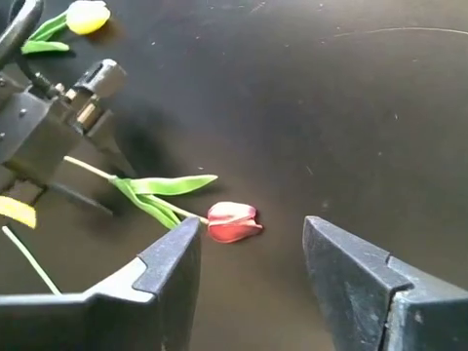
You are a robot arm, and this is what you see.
Query: In a horizontally mirrored copy of this shot, the yellow tulip seen at (90, 19) sits on which side of the leaf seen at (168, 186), right or left?
Result: right
Query: Moving your eyes downward from the top of the picture, which do you hit first: the yellow tulip seen at (90, 19) or the leaf?
Result: the yellow tulip
Query: With respect to the leaf, does a rightward slide of the gripper in the camera image move it away from it or toward it?
Result: away from it
Query: If the yellow tulip seen at (90, 19) and the dark red tulip seen at (233, 225) exchange spots in this image, where does the yellow tulip seen at (90, 19) sit relative to the dark red tulip seen at (233, 225), right or left?
Result: right
